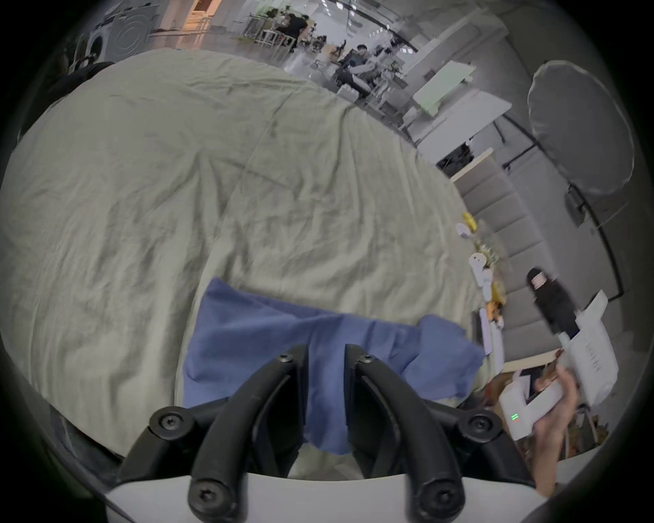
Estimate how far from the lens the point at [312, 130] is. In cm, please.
38.1
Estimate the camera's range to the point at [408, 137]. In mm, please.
3084
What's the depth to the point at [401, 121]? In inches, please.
140.1
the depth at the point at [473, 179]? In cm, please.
89.0
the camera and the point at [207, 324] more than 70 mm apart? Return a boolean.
true
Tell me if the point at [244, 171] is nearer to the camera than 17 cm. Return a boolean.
false
